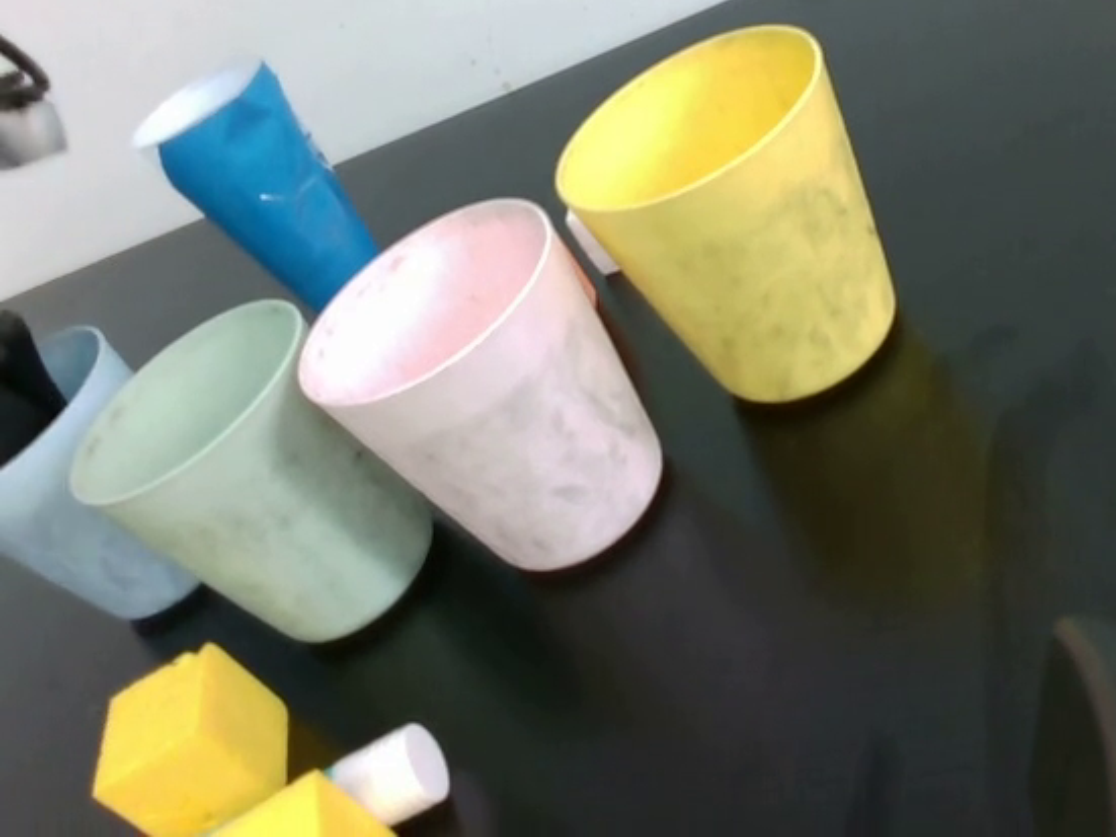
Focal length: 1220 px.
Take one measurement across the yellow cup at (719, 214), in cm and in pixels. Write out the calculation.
True size ≈ 10.3 cm
Endpoints: (669, 57), (780, 404)
Size in pixels = √((780 − 669)² + (404 − 57)²) = 364 px
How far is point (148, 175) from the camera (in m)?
0.667
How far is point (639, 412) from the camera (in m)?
0.332
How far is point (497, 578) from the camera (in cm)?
34.3
